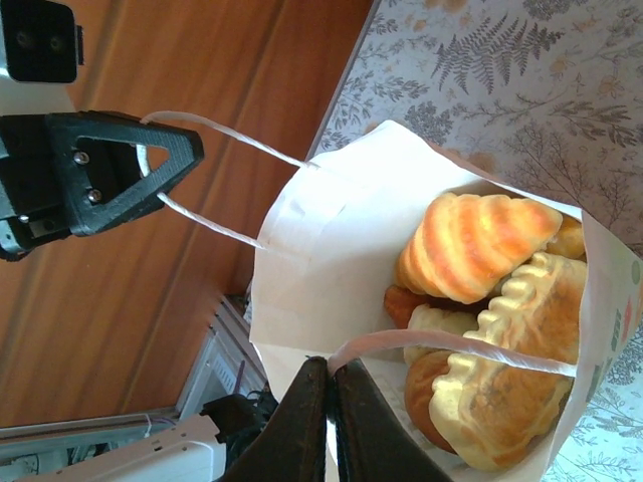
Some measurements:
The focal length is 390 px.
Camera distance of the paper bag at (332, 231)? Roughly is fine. The distance between the camera and the paper bag at (332, 231) comes out to 291mm.
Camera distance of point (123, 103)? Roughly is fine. The distance between the camera and point (123, 103) comes out to 535mm.
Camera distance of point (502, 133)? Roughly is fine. The distance between the camera and point (502, 133) comes out to 441mm.
